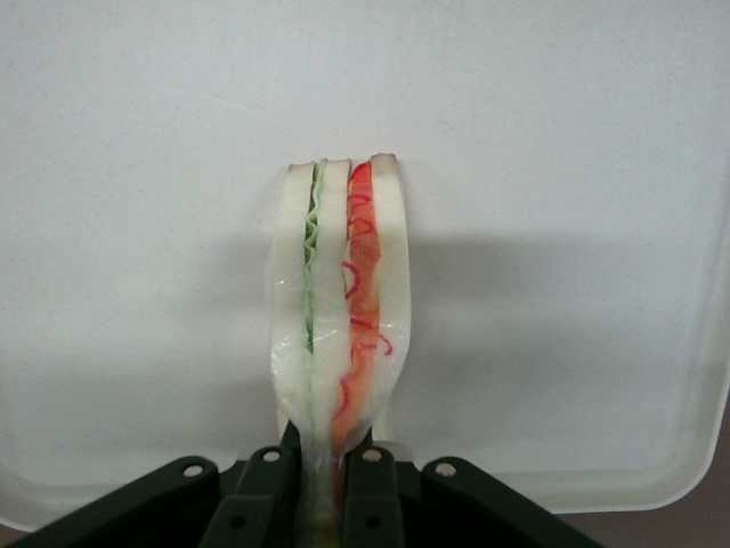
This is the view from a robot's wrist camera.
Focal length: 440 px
Is it the case that the spot at (x=79, y=445) is closer to the camera than the spot at (x=358, y=360)? Write 1 for yes and 0 for no. -> 0
Could you estimate how far the spot at (x=90, y=153) is from the camera? No need to be exact. -> 19 centimeters
How much distance separates the camera from the spot at (x=262, y=41)? No need to be exact. -> 18 centimeters
Say which is nearer to the lens: the spot at (x=680, y=290) or the spot at (x=402, y=352). -> the spot at (x=402, y=352)
So how far away from us is the spot at (x=298, y=256) in this picture? No need to be exact. -> 15 centimeters
If you measured straight from the spot at (x=298, y=256) to the spot at (x=79, y=445) with a ruler, what would you get? No need to be exact. -> 17 centimeters
